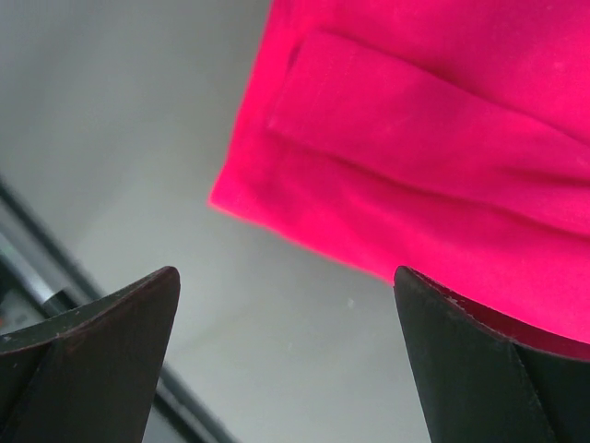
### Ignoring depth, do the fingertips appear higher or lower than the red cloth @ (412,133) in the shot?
Lower.

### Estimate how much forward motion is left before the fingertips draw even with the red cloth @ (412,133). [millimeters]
57 millimeters.

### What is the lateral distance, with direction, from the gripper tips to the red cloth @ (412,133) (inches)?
Right 2.3 inches.

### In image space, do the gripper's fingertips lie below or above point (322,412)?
Above.

